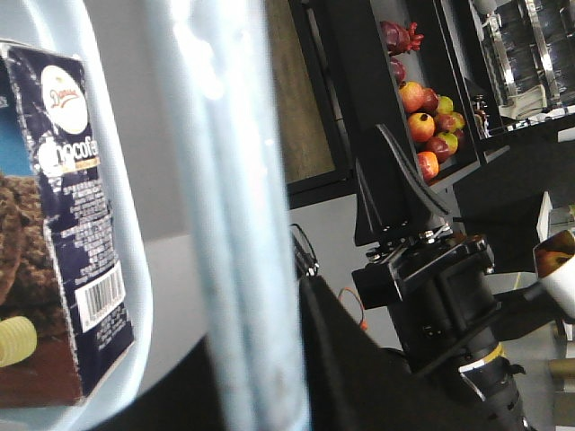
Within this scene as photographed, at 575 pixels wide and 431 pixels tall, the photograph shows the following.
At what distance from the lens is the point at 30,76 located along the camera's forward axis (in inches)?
5.27

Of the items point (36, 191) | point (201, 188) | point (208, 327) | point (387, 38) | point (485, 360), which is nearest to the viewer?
point (201, 188)

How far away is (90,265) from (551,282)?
0.226m

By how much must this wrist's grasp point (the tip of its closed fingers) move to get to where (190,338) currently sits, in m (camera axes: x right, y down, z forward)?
(-0.068, 0.083, 0.234)

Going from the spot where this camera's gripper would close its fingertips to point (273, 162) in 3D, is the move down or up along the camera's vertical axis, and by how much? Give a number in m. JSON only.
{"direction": "up", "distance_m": 0.035}

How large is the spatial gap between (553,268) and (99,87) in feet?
0.790

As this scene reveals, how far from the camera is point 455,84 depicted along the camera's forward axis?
1391 mm

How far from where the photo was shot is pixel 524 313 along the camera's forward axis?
24.7 centimetres

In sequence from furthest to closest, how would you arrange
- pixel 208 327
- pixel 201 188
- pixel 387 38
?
pixel 387 38 > pixel 208 327 > pixel 201 188

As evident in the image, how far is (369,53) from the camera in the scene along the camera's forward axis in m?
0.991

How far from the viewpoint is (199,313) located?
14.81 inches

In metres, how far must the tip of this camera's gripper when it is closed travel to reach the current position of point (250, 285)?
0.021

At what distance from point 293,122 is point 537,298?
3.147 feet

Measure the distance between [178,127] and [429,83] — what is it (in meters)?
1.471

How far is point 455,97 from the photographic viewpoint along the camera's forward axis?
4.573ft

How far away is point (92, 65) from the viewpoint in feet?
0.560

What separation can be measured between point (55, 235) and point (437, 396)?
12.4 centimetres

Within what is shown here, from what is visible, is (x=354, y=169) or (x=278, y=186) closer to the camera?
(x=278, y=186)

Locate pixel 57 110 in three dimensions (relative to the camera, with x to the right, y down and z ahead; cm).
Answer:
(-6.9, -2.7, 14.2)

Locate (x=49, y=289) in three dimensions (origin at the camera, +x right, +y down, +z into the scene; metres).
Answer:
(-0.074, 0.031, 0.146)

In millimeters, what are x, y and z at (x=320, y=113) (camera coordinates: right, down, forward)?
(112, -207, 1124)

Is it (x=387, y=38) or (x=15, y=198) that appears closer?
(x=15, y=198)

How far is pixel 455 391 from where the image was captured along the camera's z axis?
25.8 cm

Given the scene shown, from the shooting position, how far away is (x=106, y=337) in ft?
0.531

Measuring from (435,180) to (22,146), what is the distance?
103.3 centimetres

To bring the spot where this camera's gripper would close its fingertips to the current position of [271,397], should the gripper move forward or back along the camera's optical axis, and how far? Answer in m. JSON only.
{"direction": "back", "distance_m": 0.053}

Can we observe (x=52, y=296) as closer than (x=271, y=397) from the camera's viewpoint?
No
